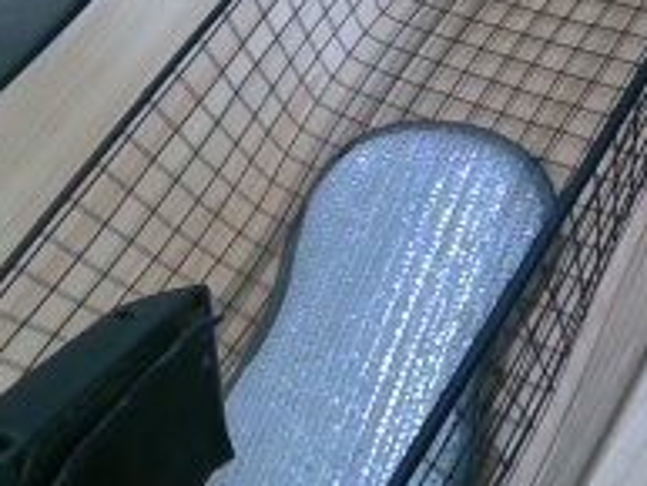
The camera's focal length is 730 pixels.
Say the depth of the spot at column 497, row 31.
30.4 centimetres
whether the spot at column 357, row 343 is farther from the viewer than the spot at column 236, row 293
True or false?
false
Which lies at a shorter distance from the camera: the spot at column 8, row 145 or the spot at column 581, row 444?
the spot at column 581, row 444
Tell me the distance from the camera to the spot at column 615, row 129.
16.0 centimetres
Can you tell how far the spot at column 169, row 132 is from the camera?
35.7 centimetres
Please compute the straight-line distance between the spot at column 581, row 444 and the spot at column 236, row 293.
14.6 centimetres
